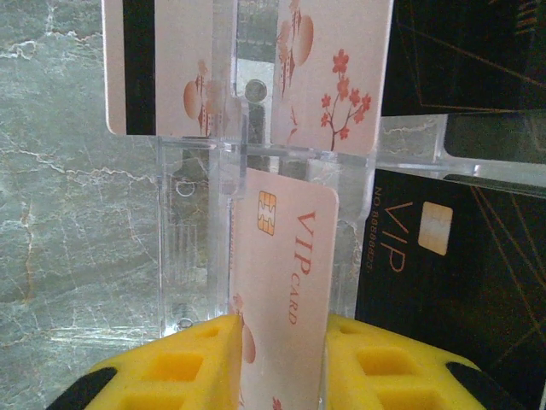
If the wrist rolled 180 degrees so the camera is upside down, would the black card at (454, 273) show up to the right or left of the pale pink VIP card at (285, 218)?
left
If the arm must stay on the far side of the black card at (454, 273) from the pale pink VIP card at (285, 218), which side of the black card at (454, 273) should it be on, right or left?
right
